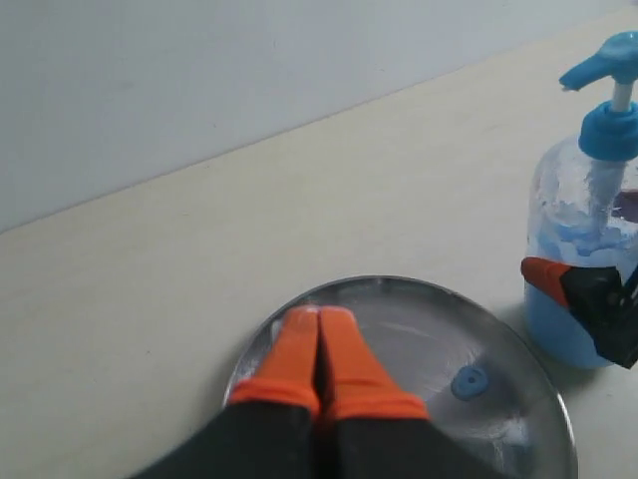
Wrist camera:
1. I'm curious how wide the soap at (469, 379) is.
3.0cm
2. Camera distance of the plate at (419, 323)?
43.6cm
